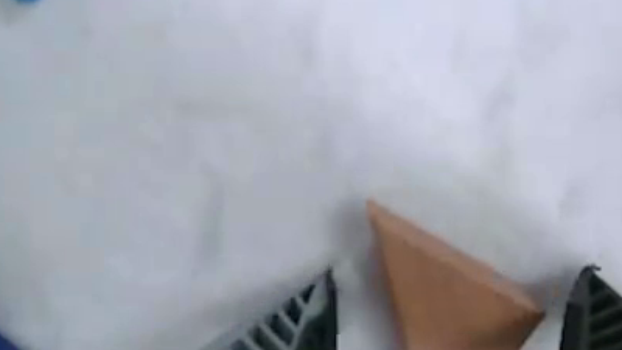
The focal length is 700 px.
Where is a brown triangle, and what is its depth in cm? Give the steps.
Pixel: (465, 319)
Endpoints: (401, 333), (532, 301)
Size in the image = √((532 - 401)² + (333 - 301)²) = 135 px
True size ≈ 2.2 cm
Depth = focal length · true size / size in the image = 700 · 2.2 / 135 = 11.4 cm
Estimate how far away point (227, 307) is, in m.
0.115
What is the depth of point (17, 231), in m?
0.108
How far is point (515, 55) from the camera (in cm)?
10.8
